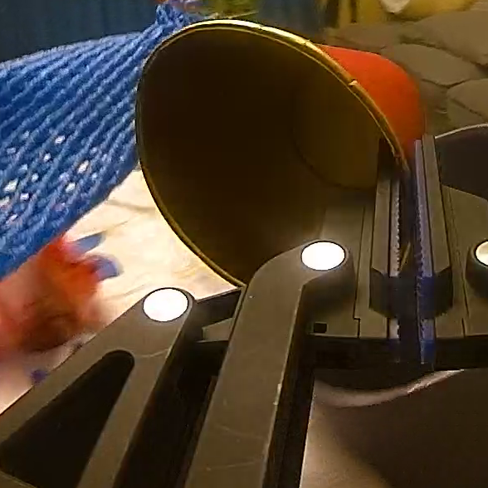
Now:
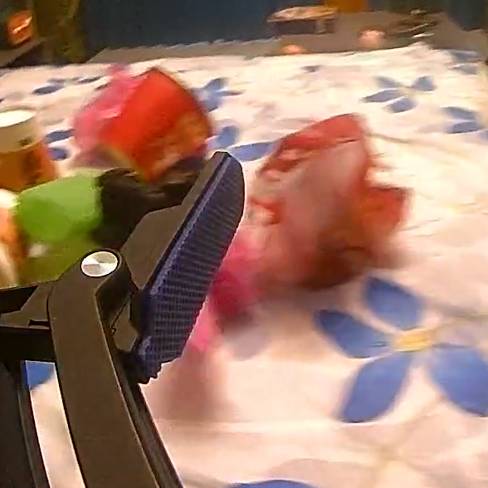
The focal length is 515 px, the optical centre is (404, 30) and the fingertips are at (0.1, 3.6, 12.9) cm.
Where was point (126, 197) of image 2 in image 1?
out of view
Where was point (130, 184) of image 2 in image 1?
out of view
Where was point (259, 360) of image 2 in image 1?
out of view
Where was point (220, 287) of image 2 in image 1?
out of view
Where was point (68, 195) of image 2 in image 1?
out of view
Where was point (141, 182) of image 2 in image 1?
out of view
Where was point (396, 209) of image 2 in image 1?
[91, 281]
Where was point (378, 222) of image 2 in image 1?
[76, 292]
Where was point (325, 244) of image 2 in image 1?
[34, 312]
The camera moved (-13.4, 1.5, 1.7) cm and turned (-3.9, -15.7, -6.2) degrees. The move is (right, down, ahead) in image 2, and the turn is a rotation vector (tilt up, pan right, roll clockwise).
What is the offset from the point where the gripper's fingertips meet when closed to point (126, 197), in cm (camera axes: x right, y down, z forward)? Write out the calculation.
In image 1: out of view, so can't triangulate
Depth by eye ≈ 24.7 cm
Right of the camera ≈ -15.6 cm
Down from the camera ≈ 9.4 cm
From the fingertips = (right, down, depth) - fingertips = (-15.6, 9.4, 24.7) - (0.1, 3.6, 12.9) = (-15.7, 5.8, 11.8) cm
Between the fingers? no
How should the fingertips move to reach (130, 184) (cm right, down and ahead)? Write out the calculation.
In image 1: out of view, so can't triangulate
Depth by eye ≈ 25.1 cm
Right of the camera ≈ -15.4 cm
Down from the camera ≈ 8.7 cm
From the fingertips = (right, down, depth) - fingertips = (-15.4, 8.7, 25.1) - (0.1, 3.6, 12.9) = (-15.5, 5.1, 12.2) cm
Between the fingers? no
